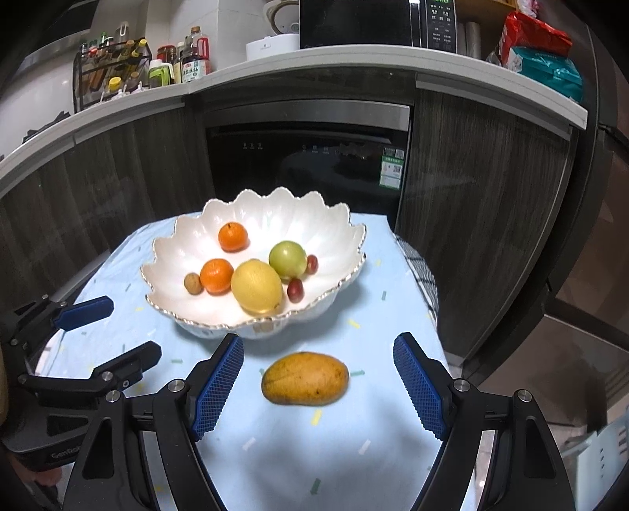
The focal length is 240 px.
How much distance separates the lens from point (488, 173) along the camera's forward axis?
1.112 ft

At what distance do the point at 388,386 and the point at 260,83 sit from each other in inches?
25.06

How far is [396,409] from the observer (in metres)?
0.18

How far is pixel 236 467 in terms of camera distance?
0.14m

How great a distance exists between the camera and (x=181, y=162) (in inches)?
24.23

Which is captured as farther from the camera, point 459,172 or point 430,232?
point 430,232

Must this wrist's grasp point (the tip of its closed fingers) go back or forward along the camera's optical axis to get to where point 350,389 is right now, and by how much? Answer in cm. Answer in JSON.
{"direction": "forward", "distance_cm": 7.5}

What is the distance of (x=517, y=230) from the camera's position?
1.181 feet

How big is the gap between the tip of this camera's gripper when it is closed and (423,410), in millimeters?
68

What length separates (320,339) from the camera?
0.821 ft

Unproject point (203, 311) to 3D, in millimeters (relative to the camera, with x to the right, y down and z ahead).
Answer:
(-140, 49, 268)

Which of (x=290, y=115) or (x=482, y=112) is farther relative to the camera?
(x=290, y=115)

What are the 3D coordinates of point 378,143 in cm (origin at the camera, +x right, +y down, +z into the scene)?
(11.8, -25.1, 41.9)

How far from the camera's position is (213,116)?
55.4 cm

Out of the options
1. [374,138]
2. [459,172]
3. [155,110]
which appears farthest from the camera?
[155,110]

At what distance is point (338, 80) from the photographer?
370 mm

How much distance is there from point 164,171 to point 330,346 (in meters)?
0.69

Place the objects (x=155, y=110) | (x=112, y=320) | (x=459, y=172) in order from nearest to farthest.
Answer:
(x=112, y=320), (x=459, y=172), (x=155, y=110)

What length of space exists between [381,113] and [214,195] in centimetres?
60.7

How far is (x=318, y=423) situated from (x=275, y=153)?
22.44 inches

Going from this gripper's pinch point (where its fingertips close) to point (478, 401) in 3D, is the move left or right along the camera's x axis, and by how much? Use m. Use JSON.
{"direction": "right", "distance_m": 0.054}

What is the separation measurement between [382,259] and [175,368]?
0.31 meters

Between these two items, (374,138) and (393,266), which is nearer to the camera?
(393,266)

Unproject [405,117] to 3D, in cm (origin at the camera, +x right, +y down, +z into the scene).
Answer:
(16.1, -28.2, 35.9)

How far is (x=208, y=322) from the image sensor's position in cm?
25.2

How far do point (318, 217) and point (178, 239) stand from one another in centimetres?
21.9

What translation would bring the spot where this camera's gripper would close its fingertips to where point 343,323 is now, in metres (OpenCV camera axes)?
(0.027, 0.022, 0.137)
